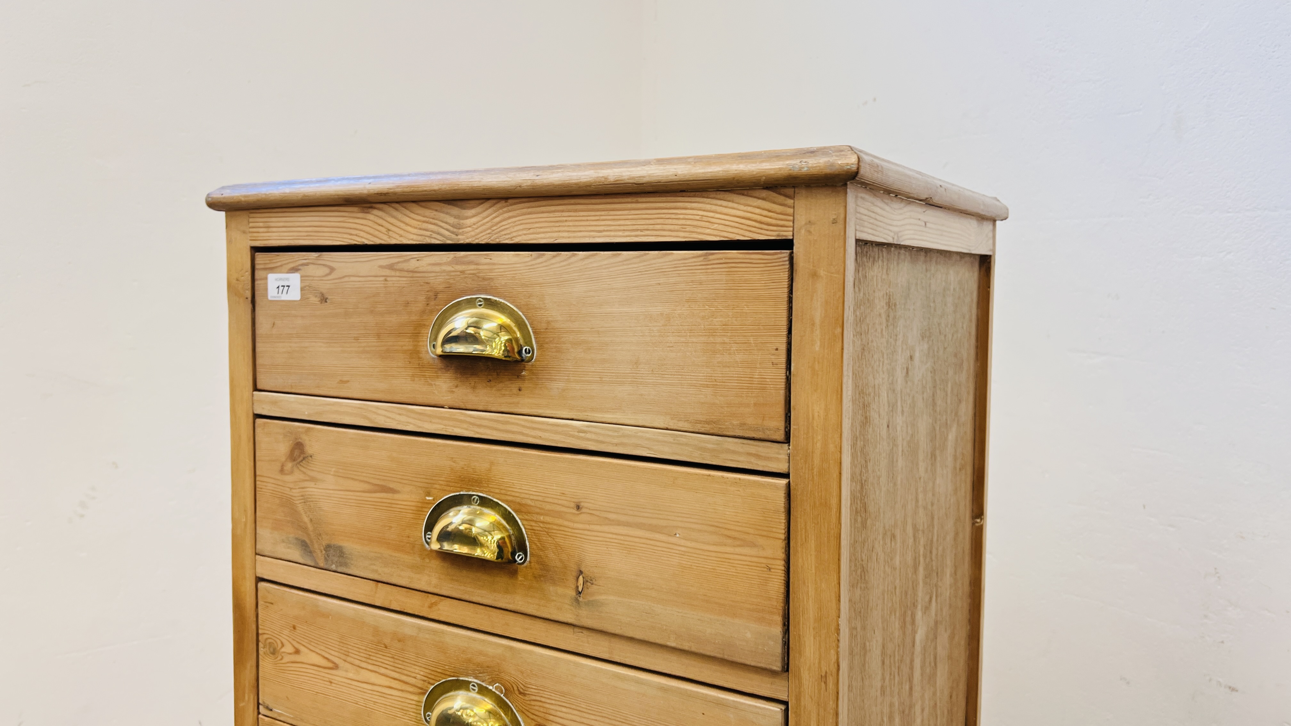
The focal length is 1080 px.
Q: From the camera, how far is the polished brass handle @ column 482, row 330? In inches, please. Number only.
A: 39.5
Q: Range to the middle drawer front @ column 566, row 520? In inches, please. Number only.
A: 39.3
Q: What's the camera's distance to pixel column 358, row 613? In inches, please. Number only.
A: 44.4
Q: Order pixel column 792, row 354 and pixel column 332, row 305 by distance to the camera: which is closest?
A: pixel column 792, row 354
Q: How much distance separates the camera from the top drawer front @ column 577, row 328? In inches, please. Number only.
A: 38.6
Q: From this vantage point, how far off is pixel column 739, row 549? In inches, please. Number only.
A: 36.2
